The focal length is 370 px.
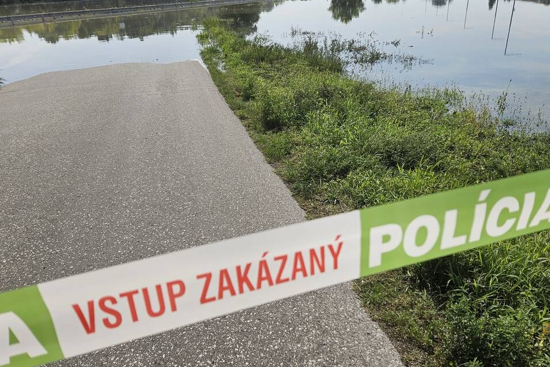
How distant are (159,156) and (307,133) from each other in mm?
2589

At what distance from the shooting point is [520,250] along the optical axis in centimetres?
327

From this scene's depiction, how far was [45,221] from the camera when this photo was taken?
14.6ft

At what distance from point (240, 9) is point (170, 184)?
5236 cm

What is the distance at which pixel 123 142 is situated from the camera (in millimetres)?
6949

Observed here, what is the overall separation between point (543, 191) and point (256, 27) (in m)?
30.6

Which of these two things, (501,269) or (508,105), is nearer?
(501,269)

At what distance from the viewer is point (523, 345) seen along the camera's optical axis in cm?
235

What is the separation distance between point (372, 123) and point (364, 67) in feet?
27.6

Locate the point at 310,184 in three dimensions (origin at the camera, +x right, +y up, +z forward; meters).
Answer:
(0.47, -0.02, 4.92)

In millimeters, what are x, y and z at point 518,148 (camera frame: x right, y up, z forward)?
(4176, 610, 6240)

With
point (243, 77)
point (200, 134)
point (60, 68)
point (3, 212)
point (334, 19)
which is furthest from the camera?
point (334, 19)

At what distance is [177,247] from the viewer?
381 cm

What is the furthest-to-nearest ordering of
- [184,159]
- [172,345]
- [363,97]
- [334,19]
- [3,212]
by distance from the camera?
[334,19], [363,97], [184,159], [3,212], [172,345]

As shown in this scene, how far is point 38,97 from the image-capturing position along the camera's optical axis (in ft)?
36.0

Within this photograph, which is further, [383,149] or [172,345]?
[383,149]

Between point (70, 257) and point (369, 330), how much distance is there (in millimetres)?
2944

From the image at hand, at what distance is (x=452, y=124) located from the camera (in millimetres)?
7374

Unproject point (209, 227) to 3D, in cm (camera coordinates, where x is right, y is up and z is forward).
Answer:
(-73, -48, 414)

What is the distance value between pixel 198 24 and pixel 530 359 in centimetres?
3530

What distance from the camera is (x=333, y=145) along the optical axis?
6.10 m

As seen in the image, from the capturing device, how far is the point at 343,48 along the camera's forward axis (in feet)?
58.6

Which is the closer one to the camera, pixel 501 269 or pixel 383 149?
pixel 501 269
